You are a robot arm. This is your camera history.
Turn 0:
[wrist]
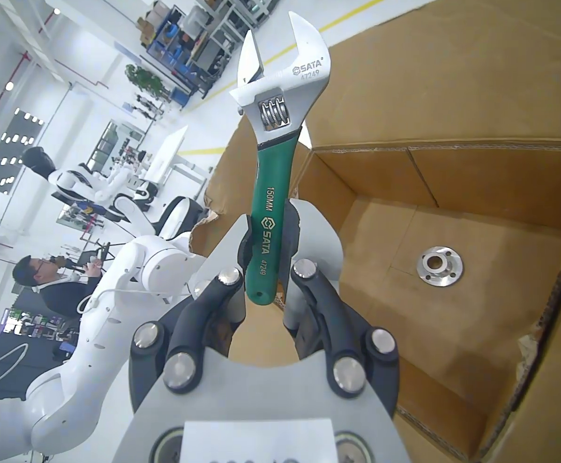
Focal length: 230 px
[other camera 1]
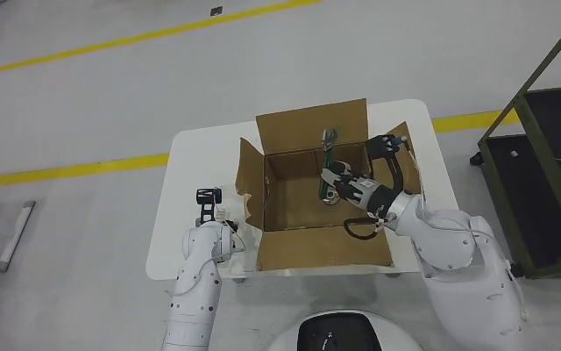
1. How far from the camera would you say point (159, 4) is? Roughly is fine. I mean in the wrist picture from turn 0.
around 140 in
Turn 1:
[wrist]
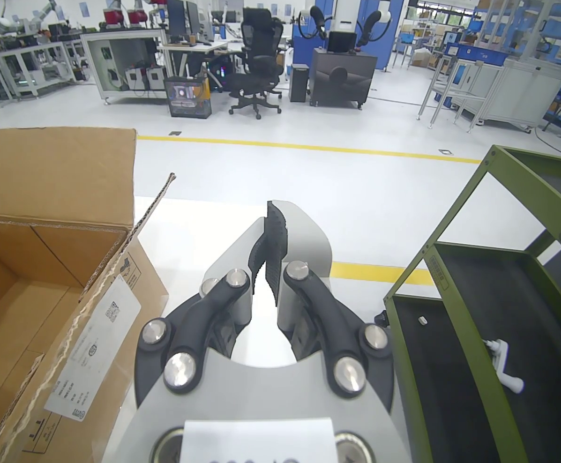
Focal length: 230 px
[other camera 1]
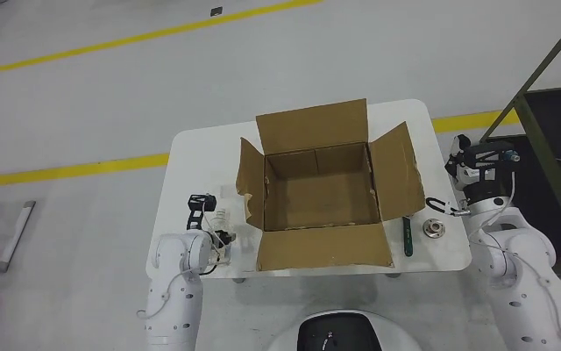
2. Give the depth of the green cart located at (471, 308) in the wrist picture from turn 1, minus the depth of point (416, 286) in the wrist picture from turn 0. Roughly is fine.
11 in
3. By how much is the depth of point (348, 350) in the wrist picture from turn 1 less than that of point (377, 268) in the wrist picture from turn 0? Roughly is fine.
12 in
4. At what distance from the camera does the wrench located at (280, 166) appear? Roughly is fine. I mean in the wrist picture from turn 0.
around 5 in
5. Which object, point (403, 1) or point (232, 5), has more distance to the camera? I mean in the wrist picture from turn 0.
point (232, 5)
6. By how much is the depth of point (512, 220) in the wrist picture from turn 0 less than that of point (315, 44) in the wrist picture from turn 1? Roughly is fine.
125 in
